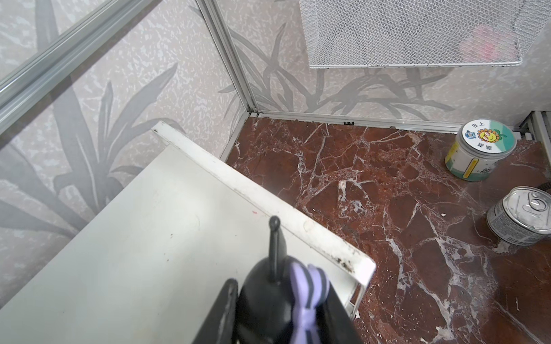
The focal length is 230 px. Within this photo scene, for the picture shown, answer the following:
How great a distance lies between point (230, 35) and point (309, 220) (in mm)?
610

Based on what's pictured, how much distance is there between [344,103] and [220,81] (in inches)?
14.25

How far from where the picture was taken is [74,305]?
0.162 meters

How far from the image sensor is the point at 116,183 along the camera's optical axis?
0.432 meters

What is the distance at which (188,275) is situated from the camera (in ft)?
0.499

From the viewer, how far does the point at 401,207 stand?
466 millimetres

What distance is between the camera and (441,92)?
528mm

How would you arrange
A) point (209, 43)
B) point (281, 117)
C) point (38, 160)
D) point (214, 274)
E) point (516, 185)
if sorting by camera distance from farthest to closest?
point (281, 117) → point (209, 43) → point (516, 185) → point (38, 160) → point (214, 274)

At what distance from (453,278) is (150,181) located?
0.479m

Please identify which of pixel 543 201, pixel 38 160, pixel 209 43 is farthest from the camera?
pixel 209 43

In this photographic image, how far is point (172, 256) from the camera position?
0.162 m

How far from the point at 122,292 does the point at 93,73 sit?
14.29 inches

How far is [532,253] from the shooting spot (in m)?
0.374

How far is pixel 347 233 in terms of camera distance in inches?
18.38

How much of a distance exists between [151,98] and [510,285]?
712 millimetres

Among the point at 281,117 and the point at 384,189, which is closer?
the point at 384,189

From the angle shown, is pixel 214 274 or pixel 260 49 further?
pixel 260 49

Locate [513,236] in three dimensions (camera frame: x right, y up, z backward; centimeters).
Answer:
(39.6, -10.0, -37.3)

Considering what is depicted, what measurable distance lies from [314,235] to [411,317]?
37.9cm

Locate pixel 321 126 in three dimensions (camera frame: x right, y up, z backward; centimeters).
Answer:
(12.9, 12.0, -62.8)

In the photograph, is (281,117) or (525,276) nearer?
(525,276)

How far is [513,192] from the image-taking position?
0.366 meters

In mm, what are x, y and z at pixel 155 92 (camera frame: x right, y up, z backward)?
(-250, 156, -474)
